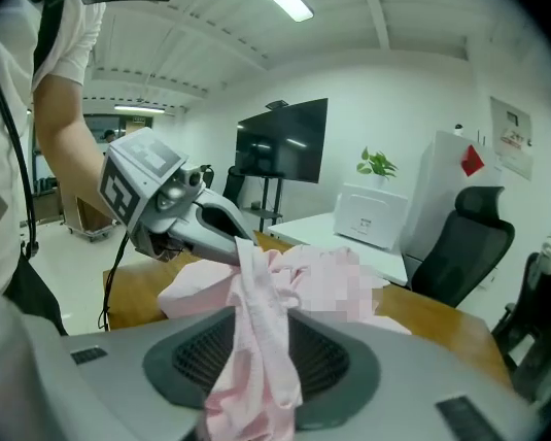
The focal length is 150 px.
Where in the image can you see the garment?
[262,311]

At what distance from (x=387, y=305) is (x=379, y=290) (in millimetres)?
58

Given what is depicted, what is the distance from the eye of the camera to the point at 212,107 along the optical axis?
271.4cm

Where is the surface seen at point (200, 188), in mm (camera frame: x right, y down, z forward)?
(-95, -43, 184)

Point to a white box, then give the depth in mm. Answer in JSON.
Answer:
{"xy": [374, 218], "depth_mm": 658}

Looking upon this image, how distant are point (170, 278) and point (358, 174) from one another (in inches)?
68.19

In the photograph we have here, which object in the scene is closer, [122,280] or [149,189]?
[149,189]

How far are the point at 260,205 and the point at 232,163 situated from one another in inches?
50.18

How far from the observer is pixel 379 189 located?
0.773 metres

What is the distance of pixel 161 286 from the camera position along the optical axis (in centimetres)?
28.8

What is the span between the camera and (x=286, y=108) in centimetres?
129.2

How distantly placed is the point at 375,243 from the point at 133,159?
2.742 ft

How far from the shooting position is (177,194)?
0.471 feet

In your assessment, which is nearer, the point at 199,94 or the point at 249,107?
the point at 249,107

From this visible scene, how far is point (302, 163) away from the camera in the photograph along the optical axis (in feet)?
4.266

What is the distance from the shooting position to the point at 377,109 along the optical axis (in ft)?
4.140

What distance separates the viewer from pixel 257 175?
1672mm

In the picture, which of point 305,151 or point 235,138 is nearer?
point 305,151

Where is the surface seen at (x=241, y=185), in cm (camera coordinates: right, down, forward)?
(-51.3, -53.3, 232.2)
